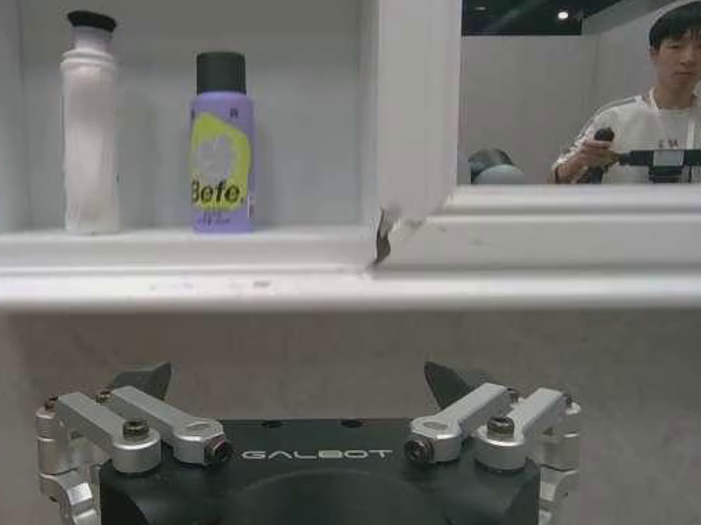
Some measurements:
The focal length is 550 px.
Can you estimate how long the purple bottle near (223, 141) is, in m?
0.120 metres
Measure the purple bottle near (223, 141) to the white bottle near (89, 122), straight line. Use m.
0.090 metres
Report the longest visible dimension of the white bottle near (89, 122). Use m.
0.147 metres
